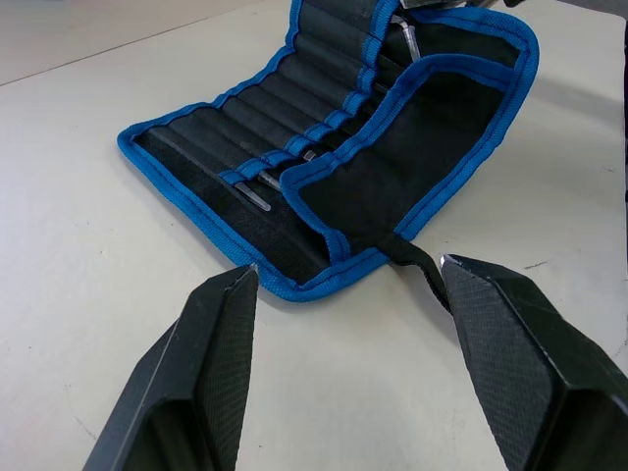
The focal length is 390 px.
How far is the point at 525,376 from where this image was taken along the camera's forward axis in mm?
63

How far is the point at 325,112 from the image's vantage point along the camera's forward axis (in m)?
0.237

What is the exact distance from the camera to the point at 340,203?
7.55 inches

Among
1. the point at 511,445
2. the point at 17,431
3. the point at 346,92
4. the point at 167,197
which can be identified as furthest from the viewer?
the point at 346,92

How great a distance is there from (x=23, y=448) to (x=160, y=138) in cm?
15.4

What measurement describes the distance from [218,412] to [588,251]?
8.19 inches

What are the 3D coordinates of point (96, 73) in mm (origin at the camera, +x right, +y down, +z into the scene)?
(-146, -108, 255)

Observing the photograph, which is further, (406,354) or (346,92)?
(346,92)

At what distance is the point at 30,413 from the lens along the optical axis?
0.113 m

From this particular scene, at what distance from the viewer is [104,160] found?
0.194m

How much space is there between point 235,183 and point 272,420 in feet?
0.376

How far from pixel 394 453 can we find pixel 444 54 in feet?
0.631

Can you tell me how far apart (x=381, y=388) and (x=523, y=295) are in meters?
0.076

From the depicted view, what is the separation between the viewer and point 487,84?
205 mm

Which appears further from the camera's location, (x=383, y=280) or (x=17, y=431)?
(x=383, y=280)

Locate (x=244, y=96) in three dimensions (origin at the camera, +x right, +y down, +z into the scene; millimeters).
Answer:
(-45, -88, 246)

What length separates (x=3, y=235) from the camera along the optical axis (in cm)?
15.7

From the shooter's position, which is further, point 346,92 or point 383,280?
point 346,92

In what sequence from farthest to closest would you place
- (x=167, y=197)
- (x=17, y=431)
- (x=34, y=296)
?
(x=167, y=197) > (x=34, y=296) > (x=17, y=431)

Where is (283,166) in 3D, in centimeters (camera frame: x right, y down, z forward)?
(-1.7, -3.6, 20.6)

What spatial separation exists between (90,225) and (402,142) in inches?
6.38

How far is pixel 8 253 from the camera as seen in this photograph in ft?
0.497

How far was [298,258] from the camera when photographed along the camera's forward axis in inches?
6.63
